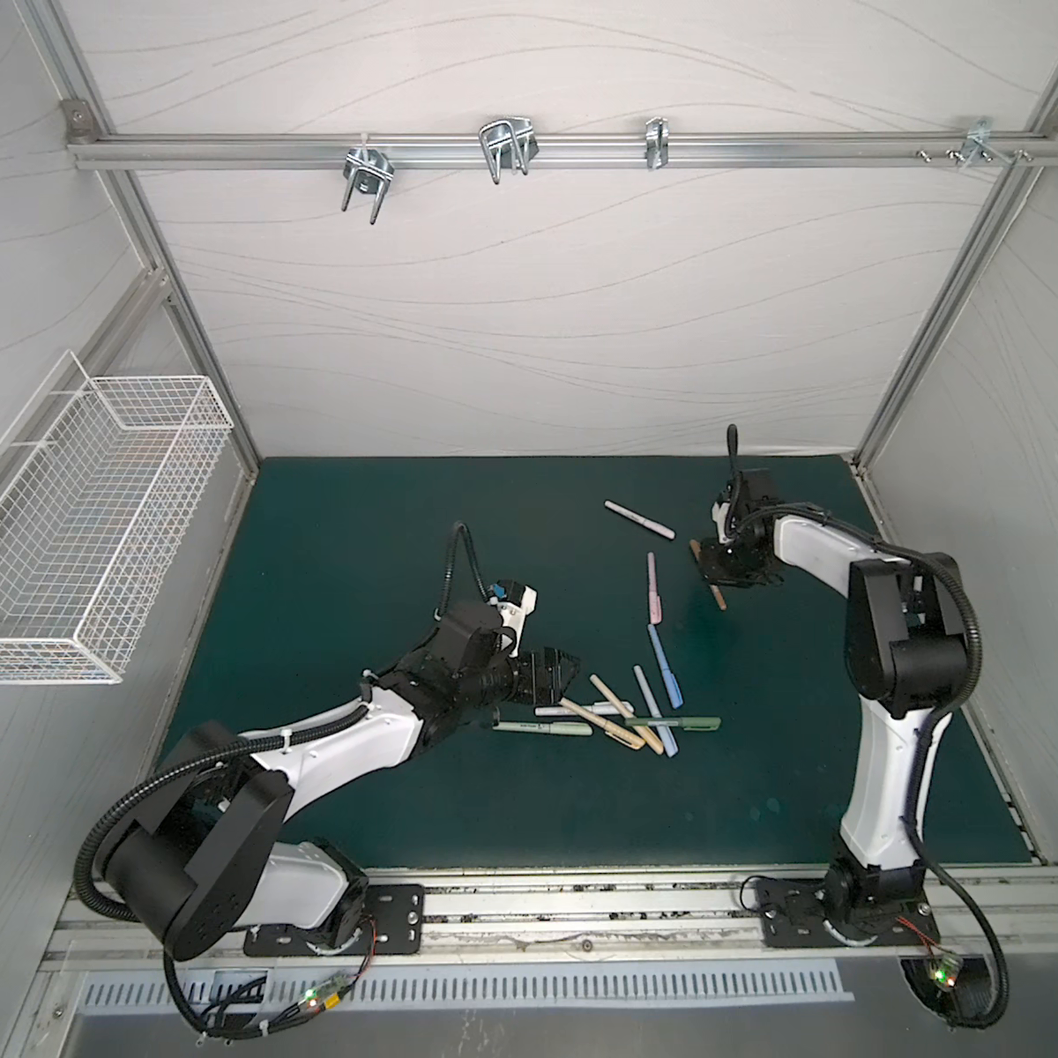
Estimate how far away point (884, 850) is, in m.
0.642
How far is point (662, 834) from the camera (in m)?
0.813
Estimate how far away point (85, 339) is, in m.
0.819
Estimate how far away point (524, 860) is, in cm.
79.7
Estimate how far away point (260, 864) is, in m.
0.449
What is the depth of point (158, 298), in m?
0.923
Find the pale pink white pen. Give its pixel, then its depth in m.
(637, 518), 1.153 m
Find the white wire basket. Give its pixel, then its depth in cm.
(60, 552), 70.3 cm
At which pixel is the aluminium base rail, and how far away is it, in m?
(666, 915), 0.770 m
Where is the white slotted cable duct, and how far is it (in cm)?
(427, 986), 71.7 cm
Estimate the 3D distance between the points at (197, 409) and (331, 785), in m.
0.460
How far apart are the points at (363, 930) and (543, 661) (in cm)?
36.6
